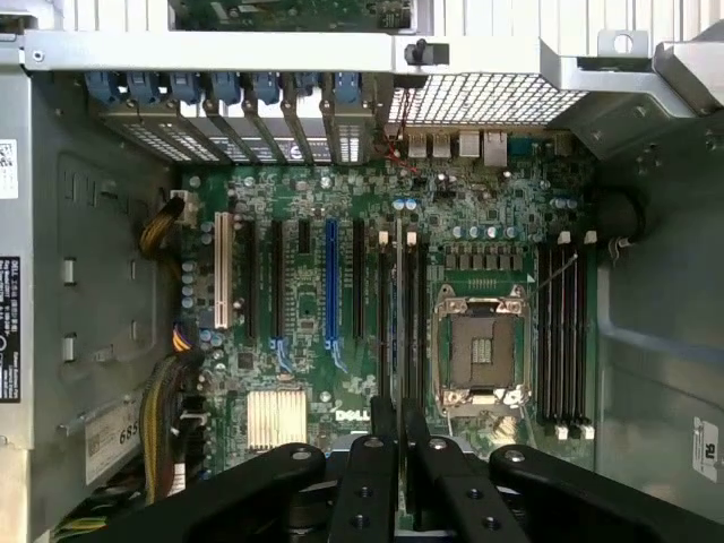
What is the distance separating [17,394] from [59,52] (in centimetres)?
14.9

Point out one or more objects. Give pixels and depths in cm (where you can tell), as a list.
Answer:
- ram (397, 317)
- CPU socket (481, 350): 34.4 cm

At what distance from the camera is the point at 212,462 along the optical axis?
0.342 metres

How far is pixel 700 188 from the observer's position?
0.792ft

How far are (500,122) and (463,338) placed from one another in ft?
0.522

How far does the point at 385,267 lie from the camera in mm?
341

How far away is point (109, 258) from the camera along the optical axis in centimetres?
25.6

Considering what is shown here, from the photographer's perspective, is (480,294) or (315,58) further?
(480,294)

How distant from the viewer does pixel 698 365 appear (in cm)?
24.6

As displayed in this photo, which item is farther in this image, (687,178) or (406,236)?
(406,236)

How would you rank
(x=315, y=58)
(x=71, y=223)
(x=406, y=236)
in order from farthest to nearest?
1. (x=406, y=236)
2. (x=71, y=223)
3. (x=315, y=58)

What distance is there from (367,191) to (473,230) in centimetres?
8.6

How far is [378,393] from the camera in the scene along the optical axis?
0.342 m

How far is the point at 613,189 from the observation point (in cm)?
31.6

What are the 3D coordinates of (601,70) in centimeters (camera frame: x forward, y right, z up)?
(21.2, 11.6, 9.9)

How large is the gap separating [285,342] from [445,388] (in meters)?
0.128

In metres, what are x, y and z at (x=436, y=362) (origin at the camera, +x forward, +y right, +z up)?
(0.341, 0.057, -0.066)

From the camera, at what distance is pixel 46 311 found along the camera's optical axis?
0.203 m
